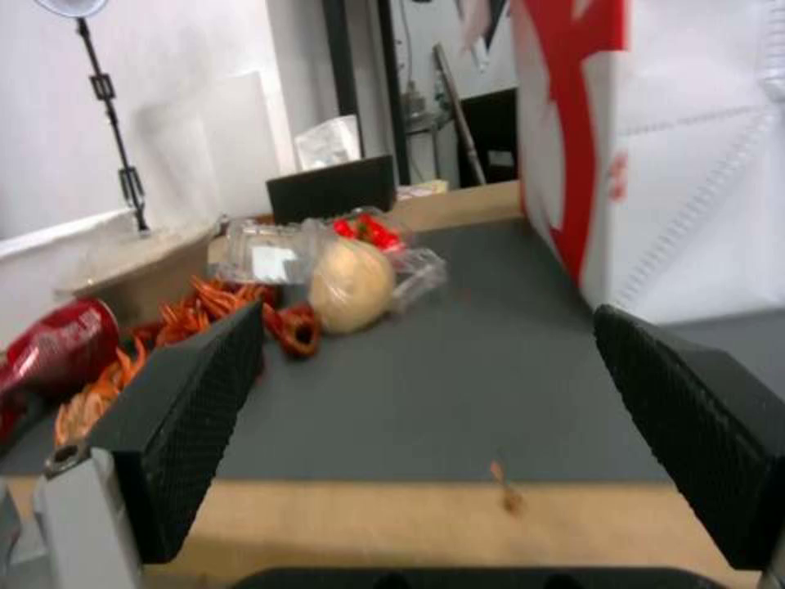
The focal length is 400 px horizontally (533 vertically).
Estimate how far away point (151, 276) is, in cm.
39.3
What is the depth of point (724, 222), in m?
0.236
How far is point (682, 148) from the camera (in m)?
0.228
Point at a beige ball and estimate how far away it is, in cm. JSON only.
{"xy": [352, 283], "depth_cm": 33.3}
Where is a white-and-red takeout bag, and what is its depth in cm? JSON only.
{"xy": [652, 129], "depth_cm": 22.6}
